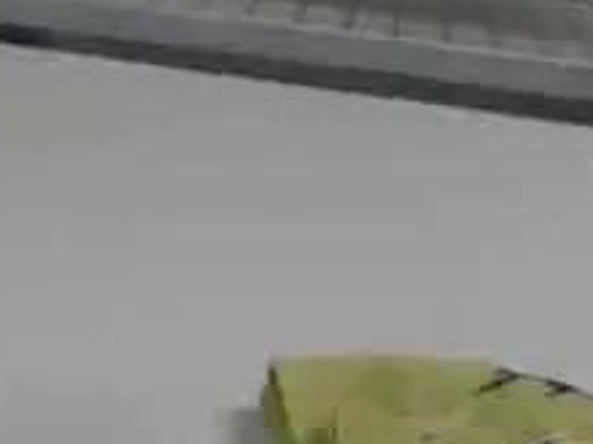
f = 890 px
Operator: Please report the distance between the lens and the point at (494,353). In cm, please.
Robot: about 31.3 cm
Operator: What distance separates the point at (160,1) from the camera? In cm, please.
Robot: about 106.8 cm
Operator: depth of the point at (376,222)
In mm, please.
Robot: about 413 mm
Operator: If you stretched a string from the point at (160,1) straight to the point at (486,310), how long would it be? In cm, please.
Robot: about 81.2 cm
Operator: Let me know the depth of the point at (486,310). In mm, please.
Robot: about 343 mm
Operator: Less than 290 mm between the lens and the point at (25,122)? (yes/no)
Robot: no
